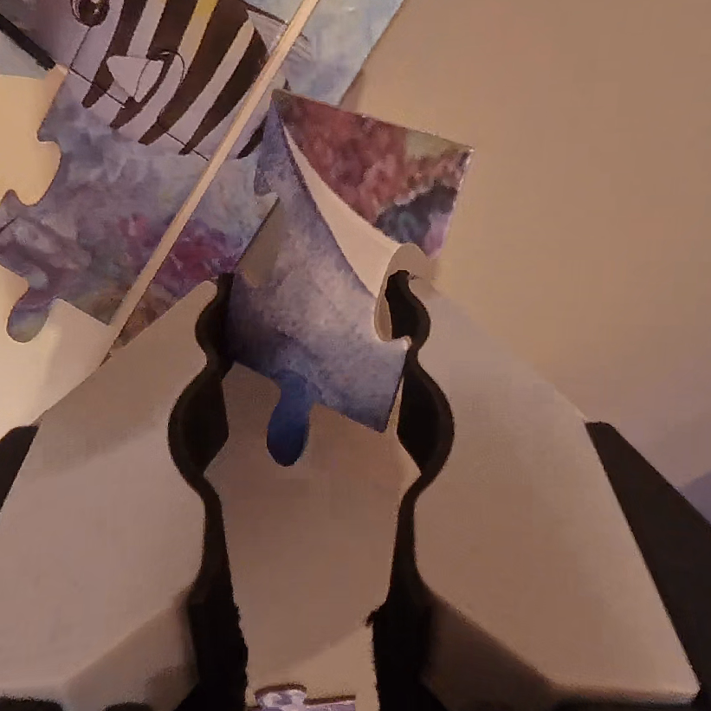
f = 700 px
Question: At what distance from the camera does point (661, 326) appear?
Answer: About 7 in from the camera.

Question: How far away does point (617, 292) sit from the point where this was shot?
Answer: The camera is 7 in from point (617, 292).

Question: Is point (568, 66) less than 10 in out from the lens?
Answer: yes

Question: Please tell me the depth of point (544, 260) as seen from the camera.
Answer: About 7 in.

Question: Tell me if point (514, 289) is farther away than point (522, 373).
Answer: yes

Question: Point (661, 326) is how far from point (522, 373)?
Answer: Somewhere around 4 in.

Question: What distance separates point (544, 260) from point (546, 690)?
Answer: Roughly 5 in.

